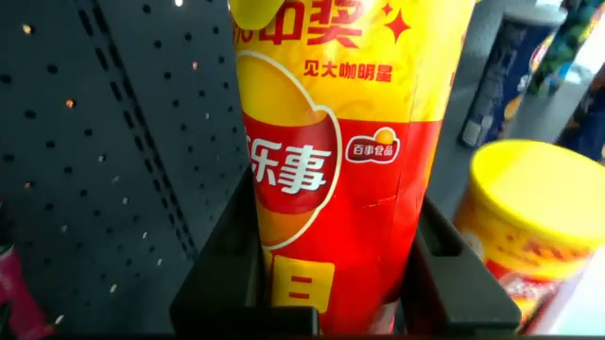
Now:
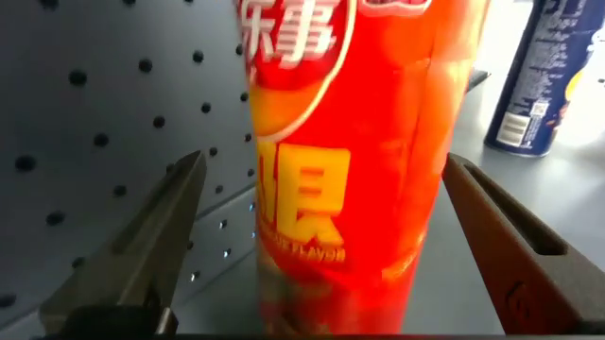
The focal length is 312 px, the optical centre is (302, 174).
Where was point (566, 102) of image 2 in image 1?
[505, 119]
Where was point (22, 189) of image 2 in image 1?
[212, 164]
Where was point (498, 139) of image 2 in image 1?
[463, 139]
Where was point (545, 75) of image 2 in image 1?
[491, 101]
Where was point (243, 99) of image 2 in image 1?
hidden
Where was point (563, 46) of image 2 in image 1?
[501, 84]
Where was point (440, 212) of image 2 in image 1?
hidden
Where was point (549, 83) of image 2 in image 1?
[493, 107]
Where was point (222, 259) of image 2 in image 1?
hidden
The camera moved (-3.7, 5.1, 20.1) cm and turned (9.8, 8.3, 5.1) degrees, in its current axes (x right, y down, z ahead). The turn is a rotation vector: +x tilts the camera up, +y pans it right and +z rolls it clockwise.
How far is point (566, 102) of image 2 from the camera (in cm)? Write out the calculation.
In image 1: (505, 119)
Lens distortion: small
Without the rotation = (505, 119) rotated by (-9.8, -8.3, -5.1) degrees = (440, 161)
Shift in x = 440 - 566 = -126 px
Pixels from centre = 440 - 302 = 138 px
Depth = (focal length * move right - pixels from centre * move ahead) / shift = (312 * (-3.7) - 138 * 20.1) / (-126) = (-1154.4 - 2773.8) / (-126) = -3928.2 / (-126) = 31.2 cm
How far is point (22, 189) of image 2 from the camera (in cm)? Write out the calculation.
In image 1: (212, 164)
Lens distortion: small
Without the rotation = (212, 164) rotated by (-9.8, -8.3, -5.1) degrees = (161, 229)
Shift in x = 161 - 22 = 139 px
Pixels from centre = 161 - 302 = -141 px
Depth = (focal length * move right - pixels from centre * move ahead) / shift = (312 * (-3.7) - (-141) * 20.1) / 139 = (-1154.4 - (-2834.1)) / 139 = 1679.7 / 139 = 12.1 cm
